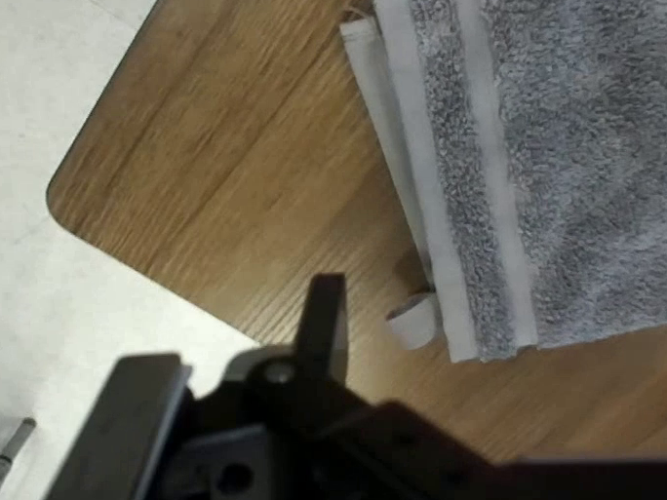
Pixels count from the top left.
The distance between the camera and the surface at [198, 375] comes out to 134.2 cm.
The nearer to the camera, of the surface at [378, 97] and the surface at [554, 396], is the surface at [378, 97].
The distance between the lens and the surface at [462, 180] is 27.4 cm.
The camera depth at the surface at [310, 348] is 12.6 cm.
